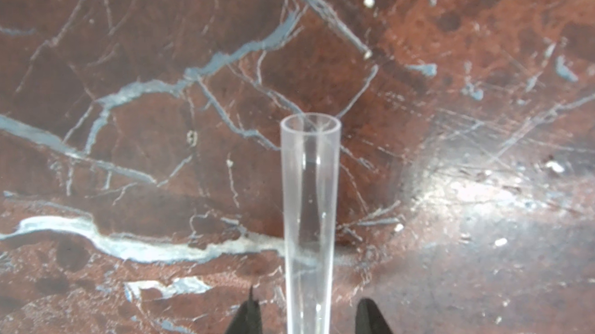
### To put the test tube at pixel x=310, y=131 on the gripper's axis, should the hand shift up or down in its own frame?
up

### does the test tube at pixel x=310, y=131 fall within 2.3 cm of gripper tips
no

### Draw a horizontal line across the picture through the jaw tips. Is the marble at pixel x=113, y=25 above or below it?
above

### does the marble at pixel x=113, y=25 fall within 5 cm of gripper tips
no

